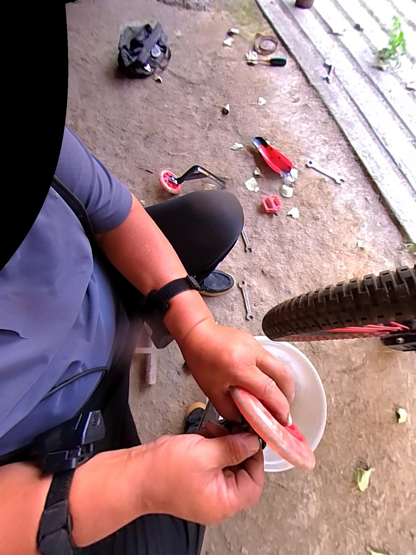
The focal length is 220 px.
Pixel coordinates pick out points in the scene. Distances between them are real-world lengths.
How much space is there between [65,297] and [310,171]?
1.097 metres

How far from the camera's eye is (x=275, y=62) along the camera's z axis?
1197 mm

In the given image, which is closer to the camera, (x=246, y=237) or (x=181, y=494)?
(x=181, y=494)

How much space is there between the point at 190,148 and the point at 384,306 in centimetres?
110.7

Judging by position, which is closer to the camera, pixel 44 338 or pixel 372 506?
pixel 44 338

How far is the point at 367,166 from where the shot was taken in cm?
93.2

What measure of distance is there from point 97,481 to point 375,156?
1316 millimetres

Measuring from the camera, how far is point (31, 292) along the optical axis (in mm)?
208

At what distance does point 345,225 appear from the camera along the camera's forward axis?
89.4 cm

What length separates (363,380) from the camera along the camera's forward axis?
2.453 feet

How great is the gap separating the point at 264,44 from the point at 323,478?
213.2 centimetres

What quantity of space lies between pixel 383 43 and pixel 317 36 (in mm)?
371

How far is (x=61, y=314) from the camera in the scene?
0.232 meters

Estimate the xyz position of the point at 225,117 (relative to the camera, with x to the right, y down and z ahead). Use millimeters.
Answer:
(88, -833, 1120)

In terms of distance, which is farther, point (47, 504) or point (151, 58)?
point (151, 58)

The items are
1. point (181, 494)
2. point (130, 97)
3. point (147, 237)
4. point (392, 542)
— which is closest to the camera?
point (181, 494)

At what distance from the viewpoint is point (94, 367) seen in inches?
11.16

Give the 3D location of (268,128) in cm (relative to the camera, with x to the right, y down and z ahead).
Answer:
(30.0, -73.9, 106.9)

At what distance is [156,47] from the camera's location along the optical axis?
1.183m

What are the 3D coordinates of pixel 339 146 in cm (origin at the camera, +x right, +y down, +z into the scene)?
(59.9, -59.5, 98.2)

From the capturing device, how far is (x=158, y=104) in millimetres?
1154

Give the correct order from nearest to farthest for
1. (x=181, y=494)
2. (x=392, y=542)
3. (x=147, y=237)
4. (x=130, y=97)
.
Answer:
(x=181, y=494)
(x=147, y=237)
(x=392, y=542)
(x=130, y=97)

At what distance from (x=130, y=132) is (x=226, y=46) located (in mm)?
858
